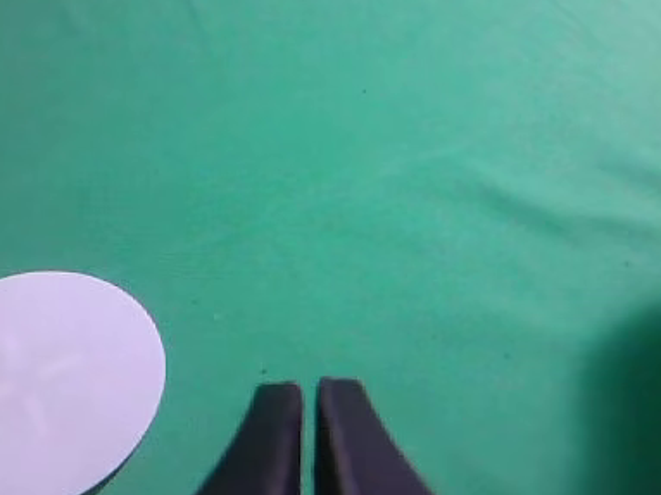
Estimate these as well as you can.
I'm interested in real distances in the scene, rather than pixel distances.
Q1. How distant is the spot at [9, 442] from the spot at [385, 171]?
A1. Somewhere around 8.3 inches.

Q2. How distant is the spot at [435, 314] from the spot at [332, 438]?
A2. Somewhere around 10.6 inches.

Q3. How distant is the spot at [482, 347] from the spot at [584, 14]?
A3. Somewhere around 9.0 inches.

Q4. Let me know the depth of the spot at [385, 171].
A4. Close to 16.6 inches.

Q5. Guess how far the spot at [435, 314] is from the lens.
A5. The spot at [435, 314] sits about 14.4 inches away.

